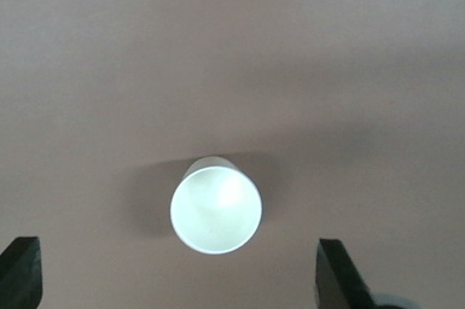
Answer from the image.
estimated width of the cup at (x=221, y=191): 7.7 cm
